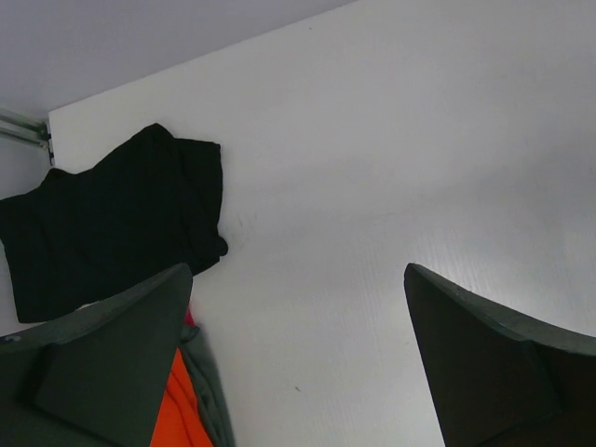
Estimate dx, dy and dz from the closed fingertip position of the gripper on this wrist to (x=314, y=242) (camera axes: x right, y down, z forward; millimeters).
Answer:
(18, -2, 274)

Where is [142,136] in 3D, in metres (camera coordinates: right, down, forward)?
(-0.190, -0.112, 0.441)

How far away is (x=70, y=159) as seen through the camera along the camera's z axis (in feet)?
1.684

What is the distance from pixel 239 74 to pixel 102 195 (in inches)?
9.10

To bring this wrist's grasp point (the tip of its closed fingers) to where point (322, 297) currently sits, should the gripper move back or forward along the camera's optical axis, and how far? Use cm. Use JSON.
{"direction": "forward", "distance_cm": 26.9}

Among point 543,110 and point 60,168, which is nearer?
point 543,110

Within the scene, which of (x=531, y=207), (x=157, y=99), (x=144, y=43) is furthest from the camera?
(x=157, y=99)

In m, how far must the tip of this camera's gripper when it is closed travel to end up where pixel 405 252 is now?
0.276

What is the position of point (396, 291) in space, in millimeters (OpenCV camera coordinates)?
(105, 67, 399)

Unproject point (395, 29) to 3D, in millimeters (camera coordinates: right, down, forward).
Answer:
(109, -229, 415)

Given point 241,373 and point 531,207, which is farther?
point 241,373

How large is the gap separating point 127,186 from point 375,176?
304 millimetres

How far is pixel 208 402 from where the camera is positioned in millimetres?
416

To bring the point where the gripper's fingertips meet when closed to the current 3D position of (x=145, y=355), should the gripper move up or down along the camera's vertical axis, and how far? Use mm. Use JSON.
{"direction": "down", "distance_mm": 20}

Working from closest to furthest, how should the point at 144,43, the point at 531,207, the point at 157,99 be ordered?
the point at 531,207
the point at 144,43
the point at 157,99

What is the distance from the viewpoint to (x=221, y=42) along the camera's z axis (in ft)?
1.491

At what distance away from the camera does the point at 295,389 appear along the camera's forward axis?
1.376 ft

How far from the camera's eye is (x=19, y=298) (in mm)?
474

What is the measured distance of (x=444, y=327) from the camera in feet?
0.357

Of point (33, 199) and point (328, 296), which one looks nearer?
point (328, 296)

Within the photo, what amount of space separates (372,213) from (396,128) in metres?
0.098

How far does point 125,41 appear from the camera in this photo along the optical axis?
42.0cm

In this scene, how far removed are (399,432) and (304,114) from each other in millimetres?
373

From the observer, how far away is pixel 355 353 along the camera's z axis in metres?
0.406

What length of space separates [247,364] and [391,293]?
0.190 metres

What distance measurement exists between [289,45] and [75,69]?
0.268m

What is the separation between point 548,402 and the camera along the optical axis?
6.4cm
